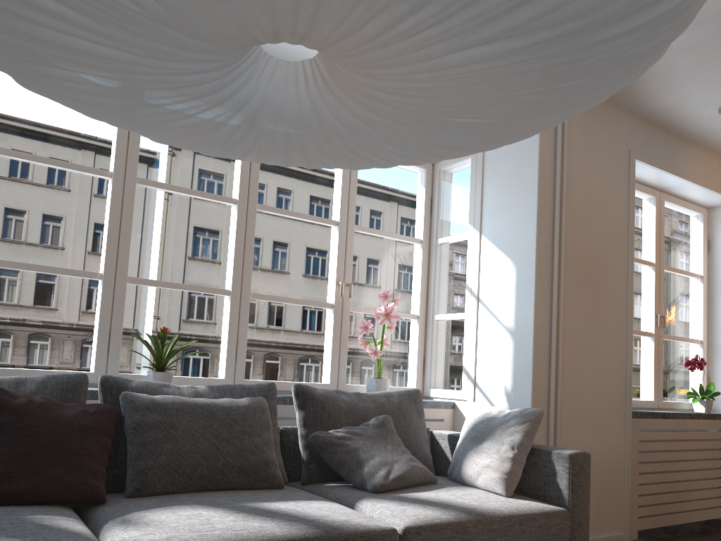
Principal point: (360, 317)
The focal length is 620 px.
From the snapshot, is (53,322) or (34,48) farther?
(53,322)

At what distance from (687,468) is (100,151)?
57.2m

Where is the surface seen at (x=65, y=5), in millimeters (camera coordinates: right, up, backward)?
(-438, 463, -924)

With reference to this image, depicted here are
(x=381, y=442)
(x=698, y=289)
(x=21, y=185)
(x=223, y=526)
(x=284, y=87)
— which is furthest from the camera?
(x=21, y=185)

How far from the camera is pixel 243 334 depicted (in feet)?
11.7

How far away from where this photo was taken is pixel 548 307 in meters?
3.62

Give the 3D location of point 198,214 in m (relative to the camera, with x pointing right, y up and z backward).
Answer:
(-13.82, 8.75, -53.00)

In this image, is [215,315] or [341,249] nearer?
[341,249]

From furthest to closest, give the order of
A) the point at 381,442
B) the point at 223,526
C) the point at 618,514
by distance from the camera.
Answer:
the point at 618,514
the point at 381,442
the point at 223,526

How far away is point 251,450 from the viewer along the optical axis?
264cm

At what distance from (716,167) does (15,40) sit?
5.06 meters

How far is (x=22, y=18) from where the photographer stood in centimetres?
98

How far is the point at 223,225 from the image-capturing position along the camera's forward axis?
53231 millimetres

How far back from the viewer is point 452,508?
2519 mm

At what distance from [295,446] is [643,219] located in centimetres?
2555

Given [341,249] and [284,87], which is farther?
[341,249]

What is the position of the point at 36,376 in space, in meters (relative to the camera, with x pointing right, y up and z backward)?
(-1.29, -0.24, -2.48)

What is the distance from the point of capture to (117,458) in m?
2.48

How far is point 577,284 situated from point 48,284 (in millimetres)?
55962

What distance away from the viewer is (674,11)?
0.98m

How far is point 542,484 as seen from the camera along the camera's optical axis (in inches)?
114

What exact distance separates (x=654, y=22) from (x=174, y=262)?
5419 centimetres

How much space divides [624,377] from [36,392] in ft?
11.0
